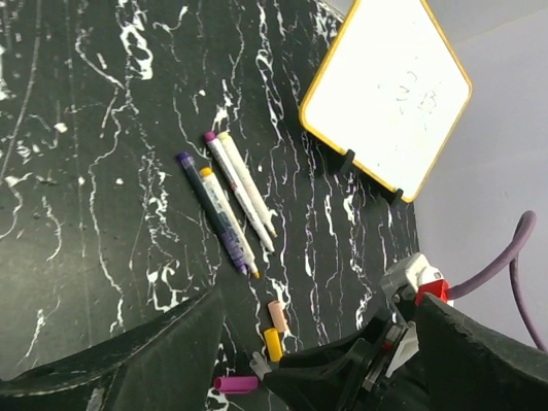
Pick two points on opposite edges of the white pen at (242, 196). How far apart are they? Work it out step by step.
True span ≈ 12.7 cm
Endpoints: (208, 132), (272, 251)
Apparent span = √((272 − 208)² + (251 − 132)²) = 135 px
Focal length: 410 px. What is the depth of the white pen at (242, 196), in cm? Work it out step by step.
Depth = focal length × true span ÷ apparent span = 410 × 12.7 ÷ 135 = 38.6 cm
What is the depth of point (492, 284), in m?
0.71
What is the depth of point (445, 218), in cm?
75.9
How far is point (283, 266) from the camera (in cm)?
42.9
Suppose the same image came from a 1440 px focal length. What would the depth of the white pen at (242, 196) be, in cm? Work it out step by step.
Depth = focal length × true span ÷ apparent span = 1440 × 12.7 ÷ 135 = 135.5 cm
